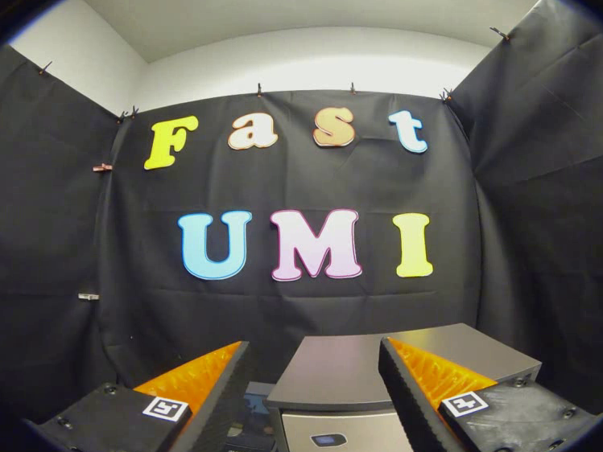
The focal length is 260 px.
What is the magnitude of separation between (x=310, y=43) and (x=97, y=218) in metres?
1.851

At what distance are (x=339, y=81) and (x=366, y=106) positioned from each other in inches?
11.68

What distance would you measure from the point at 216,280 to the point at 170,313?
0.274 m

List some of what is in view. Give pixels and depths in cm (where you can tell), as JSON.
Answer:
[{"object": "small silver washing machine", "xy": [349, 451]}, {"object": "flat dark grey lid", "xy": [333, 371], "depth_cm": 33.8}]

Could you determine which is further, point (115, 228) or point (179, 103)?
point (179, 103)

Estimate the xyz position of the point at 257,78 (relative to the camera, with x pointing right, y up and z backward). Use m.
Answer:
(-0.283, 1.037, -1.361)

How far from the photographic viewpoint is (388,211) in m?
1.055

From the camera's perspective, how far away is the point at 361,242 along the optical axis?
3.362 feet

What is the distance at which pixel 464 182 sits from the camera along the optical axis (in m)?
1.022

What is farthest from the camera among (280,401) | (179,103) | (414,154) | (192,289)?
(179,103)

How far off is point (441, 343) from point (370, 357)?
5.65 inches

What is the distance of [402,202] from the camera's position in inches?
41.90

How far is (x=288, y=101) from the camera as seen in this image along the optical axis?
120.3cm

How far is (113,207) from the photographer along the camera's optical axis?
1062 millimetres

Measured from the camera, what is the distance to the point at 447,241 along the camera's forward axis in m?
0.986

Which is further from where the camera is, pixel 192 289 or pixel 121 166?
pixel 121 166

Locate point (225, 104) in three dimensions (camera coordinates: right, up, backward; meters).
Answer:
(-0.412, 0.737, -1.222)

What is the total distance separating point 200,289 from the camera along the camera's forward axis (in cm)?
97.4
